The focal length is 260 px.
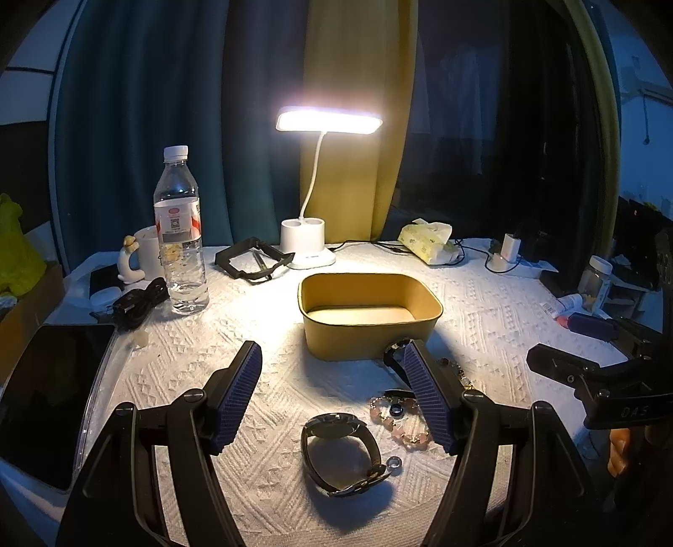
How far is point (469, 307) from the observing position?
385 mm

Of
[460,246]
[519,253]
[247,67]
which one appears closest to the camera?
[247,67]

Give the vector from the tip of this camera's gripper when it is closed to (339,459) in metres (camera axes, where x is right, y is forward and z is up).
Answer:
(0.005, 0.038, -0.113)

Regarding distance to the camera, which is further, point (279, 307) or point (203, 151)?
point (203, 151)

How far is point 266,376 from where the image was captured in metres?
0.243

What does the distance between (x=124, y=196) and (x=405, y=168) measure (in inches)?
27.72

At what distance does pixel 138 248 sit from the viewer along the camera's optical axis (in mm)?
360

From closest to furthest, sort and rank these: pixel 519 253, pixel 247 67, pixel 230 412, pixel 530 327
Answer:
pixel 230 412 → pixel 530 327 → pixel 247 67 → pixel 519 253

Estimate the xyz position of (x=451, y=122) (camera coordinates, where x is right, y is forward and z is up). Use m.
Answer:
(0.379, 0.662, 0.489)

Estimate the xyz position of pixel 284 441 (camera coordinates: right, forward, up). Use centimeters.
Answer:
(-4.1, 17.9, -13.8)

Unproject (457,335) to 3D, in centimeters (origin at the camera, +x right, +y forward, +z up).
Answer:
(17.0, 32.0, -8.3)

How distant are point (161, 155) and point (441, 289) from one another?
2.056 feet

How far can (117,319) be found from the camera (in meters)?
0.253

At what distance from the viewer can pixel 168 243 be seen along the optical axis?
27.0 cm

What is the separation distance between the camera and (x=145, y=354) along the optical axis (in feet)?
0.780

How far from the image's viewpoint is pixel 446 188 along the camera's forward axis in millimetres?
690

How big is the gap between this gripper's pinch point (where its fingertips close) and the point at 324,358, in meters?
0.153

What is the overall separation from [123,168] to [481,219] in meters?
1.011

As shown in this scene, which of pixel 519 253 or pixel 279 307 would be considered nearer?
pixel 279 307

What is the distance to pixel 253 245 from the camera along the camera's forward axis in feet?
1.744

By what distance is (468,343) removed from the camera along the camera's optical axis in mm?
305

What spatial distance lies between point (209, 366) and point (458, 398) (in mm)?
251

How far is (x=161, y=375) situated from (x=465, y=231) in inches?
32.35

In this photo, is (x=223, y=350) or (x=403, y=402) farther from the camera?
(x=223, y=350)

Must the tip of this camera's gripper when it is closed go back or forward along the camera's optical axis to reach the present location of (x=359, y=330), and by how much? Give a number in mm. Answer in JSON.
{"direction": "forward", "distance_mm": 119}

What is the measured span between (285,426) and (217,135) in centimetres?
50.9

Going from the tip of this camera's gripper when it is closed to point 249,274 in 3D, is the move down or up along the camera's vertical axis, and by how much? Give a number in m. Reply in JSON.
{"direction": "up", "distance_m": 0.036}
